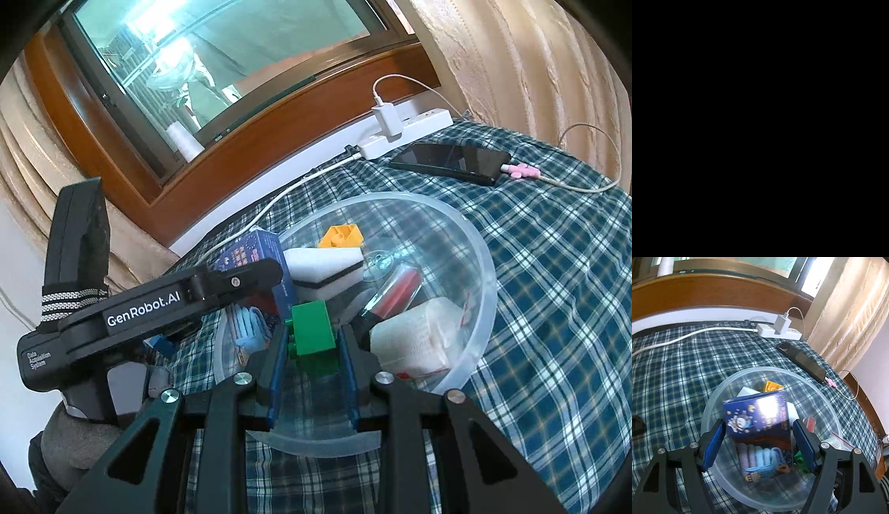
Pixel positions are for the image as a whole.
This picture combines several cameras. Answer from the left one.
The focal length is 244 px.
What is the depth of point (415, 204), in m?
0.192
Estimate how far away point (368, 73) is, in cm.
36.2
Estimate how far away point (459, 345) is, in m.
0.096
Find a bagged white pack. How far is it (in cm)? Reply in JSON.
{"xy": [414, 340], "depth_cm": 10.2}
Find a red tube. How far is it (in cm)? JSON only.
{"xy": [399, 289], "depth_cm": 15.8}
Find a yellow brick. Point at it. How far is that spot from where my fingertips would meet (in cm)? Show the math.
Where the fingertips would meet: at (313, 336), depth ~ 12.9 cm
Yellow brick: at (342, 235), depth ~ 22.6 cm
Forward = object depth - fingertip depth = 22.6 - 12.9 = 9.7 cm
Right of the fingertips ~ 2.8 cm
Down from the fingertips ~ -6.9 cm
Total distance = sqrt(forward**2 + right**2 + down**2) = sqrt(9.7**2 + 2.8**2 + (-6.9)**2) = 12.2 cm
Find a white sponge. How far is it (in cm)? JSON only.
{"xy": [324, 261], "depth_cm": 18.1}
